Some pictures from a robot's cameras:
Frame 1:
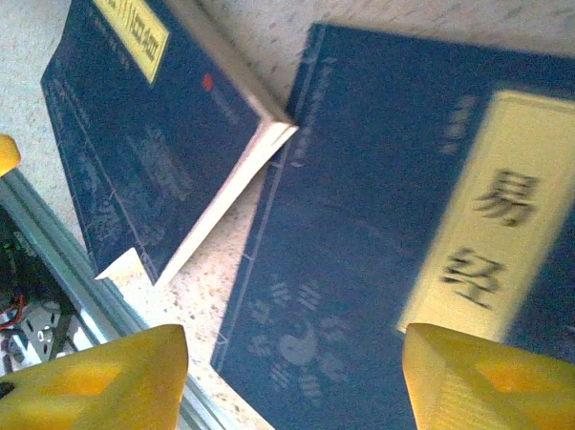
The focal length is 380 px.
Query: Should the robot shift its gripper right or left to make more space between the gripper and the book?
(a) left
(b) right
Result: (b) right
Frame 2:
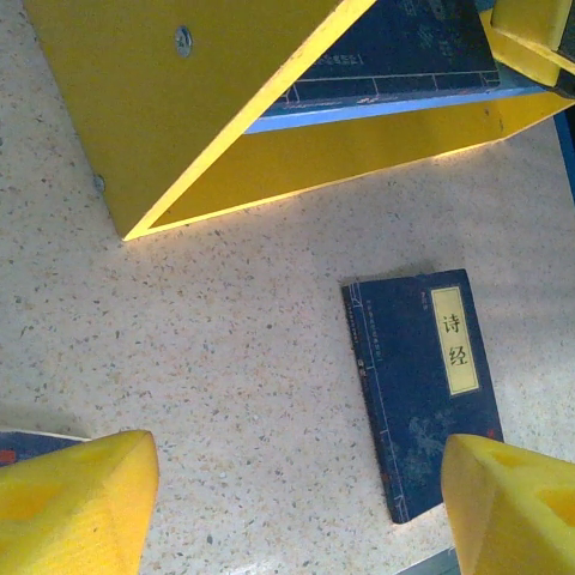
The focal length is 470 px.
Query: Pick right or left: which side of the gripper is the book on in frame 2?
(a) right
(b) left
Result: (a) right
